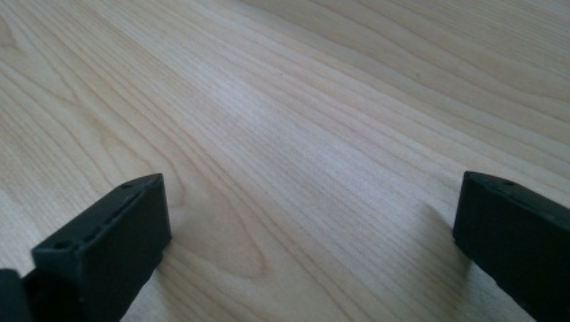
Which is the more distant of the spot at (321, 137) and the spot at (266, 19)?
the spot at (266, 19)
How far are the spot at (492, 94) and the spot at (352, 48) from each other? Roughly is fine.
6 cm
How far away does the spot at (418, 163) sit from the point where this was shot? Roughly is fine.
11 cm
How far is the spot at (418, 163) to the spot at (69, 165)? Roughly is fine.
13 cm
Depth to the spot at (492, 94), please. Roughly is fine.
12 cm
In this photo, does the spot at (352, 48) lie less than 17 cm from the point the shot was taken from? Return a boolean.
true
